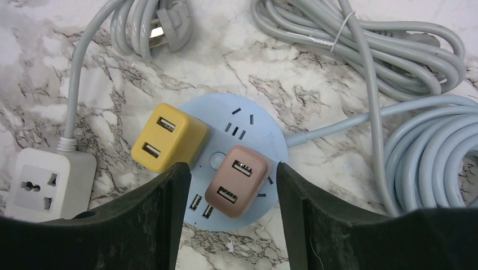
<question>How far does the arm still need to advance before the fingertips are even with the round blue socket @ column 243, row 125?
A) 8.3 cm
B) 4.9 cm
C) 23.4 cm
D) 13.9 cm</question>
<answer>B)</answer>
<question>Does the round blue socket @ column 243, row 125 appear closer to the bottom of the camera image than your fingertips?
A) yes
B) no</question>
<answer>B)</answer>
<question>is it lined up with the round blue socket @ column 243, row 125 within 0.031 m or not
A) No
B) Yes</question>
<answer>B)</answer>
